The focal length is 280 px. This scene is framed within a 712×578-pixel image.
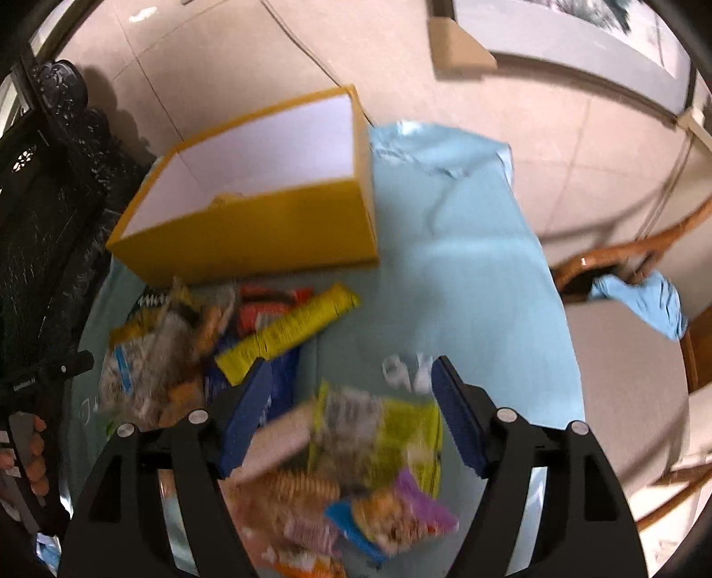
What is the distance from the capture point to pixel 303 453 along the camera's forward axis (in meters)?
0.191

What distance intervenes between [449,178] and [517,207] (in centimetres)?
9.7

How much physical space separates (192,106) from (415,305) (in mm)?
497

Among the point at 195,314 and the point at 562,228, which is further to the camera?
the point at 562,228

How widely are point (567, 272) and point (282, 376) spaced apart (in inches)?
19.95

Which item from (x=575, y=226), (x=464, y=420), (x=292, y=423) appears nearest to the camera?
(x=464, y=420)

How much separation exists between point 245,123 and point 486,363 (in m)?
0.433

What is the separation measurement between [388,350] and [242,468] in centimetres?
15.5

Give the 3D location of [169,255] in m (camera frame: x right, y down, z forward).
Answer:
(-0.205, -0.037, 0.252)

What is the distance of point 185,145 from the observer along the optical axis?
1.148 ft

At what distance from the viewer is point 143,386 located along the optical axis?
0.181 meters

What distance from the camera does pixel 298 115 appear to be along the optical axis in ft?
1.083

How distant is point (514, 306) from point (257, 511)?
0.925ft

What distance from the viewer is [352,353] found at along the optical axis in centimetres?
23.9

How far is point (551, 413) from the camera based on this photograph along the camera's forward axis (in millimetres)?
169

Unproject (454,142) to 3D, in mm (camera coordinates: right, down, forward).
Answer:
(146, -216, 345)

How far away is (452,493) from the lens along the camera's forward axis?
158mm

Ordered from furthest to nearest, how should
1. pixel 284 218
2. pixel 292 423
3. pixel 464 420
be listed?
pixel 284 218 > pixel 292 423 > pixel 464 420

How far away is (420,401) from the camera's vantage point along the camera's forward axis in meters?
0.206

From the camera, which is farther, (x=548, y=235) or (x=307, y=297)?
(x=548, y=235)

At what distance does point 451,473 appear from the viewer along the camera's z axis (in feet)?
0.550

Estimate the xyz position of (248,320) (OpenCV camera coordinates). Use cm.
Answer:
(-10.5, 3.0, 25.3)

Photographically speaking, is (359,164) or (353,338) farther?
(353,338)
